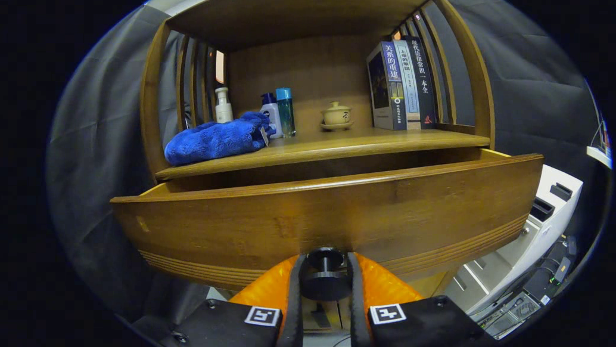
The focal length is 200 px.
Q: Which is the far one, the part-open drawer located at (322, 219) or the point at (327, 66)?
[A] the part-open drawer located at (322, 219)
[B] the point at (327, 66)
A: B
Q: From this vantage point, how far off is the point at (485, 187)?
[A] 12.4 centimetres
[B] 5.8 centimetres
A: A
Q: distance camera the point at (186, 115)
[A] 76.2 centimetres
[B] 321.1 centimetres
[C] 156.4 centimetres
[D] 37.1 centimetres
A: D
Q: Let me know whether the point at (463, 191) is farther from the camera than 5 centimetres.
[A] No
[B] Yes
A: B
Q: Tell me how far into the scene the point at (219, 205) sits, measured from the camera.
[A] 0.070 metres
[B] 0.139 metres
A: B
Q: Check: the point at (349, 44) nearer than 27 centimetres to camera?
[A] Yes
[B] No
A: B
